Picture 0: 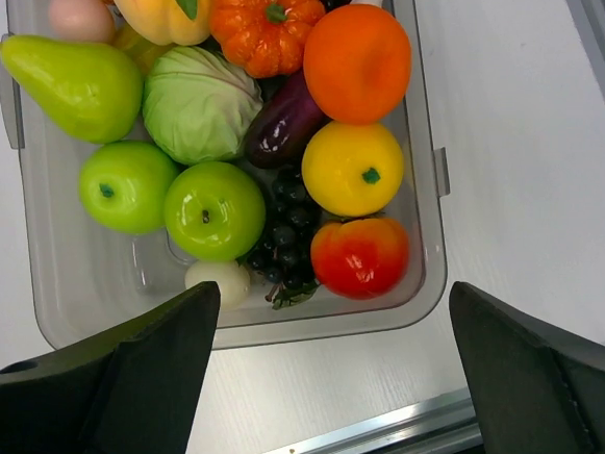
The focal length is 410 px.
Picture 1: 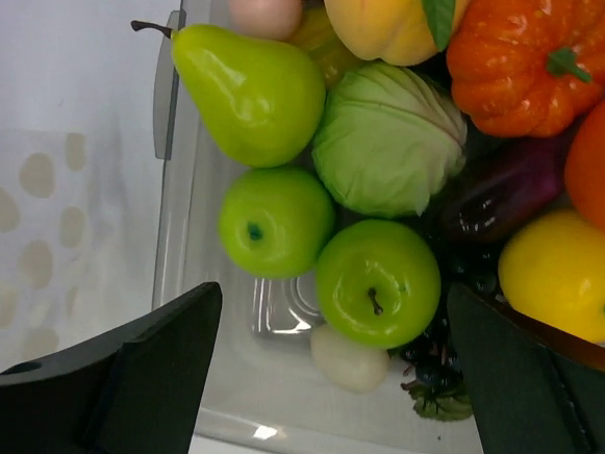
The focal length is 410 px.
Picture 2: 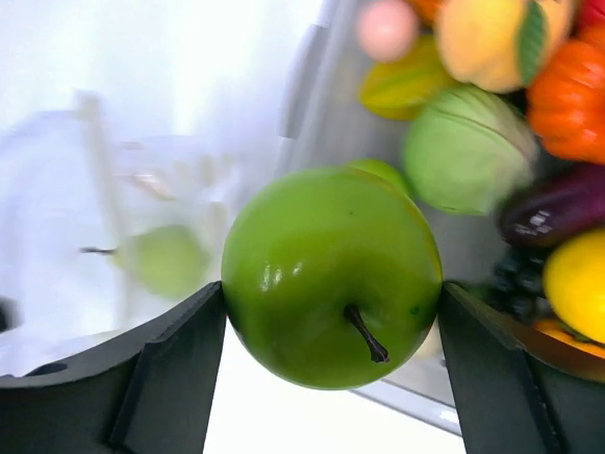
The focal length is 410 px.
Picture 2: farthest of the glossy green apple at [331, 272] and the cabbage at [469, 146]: cabbage
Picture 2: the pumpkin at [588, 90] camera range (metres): 0.229
